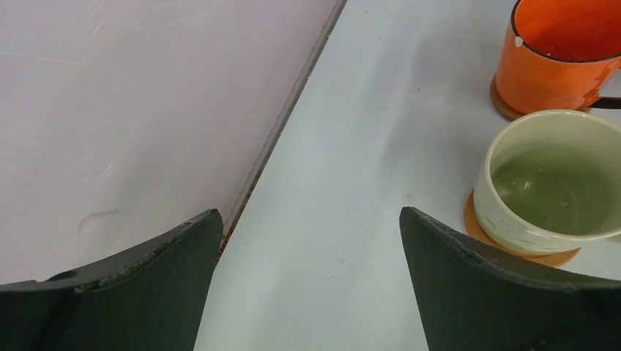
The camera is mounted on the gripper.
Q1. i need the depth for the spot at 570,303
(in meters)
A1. 0.051 m

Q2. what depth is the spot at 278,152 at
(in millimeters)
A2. 381 mm

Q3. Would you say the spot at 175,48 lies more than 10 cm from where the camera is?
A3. yes

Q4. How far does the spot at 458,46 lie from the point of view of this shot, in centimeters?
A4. 36.3 cm

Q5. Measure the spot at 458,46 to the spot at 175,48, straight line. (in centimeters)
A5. 30.8 cm

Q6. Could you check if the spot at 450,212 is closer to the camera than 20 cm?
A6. no

